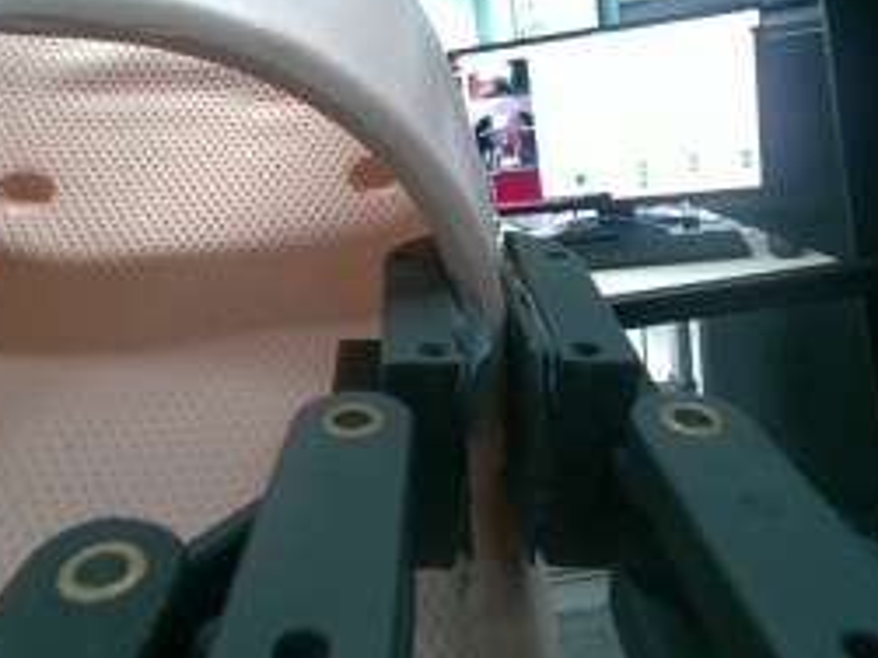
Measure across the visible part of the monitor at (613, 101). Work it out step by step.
Real size: about 35.8 cm
Opposite edges: (603, 30), (630, 207)
Apparent size = sqrt((630 - 603)^2 + (207 - 30)^2) = 179 px
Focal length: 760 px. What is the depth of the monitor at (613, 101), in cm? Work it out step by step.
Distance from the camera = focal length * real size / apparent size = 760 * 35.8 / 179 = 152.0 cm
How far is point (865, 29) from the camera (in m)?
1.080
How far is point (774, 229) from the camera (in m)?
1.507
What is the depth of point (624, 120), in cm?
152.6
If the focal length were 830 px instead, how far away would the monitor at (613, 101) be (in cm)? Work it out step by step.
Distance from the camera = focal length * real size / apparent size = 830 * 35.8 / 179 = 166.0 cm
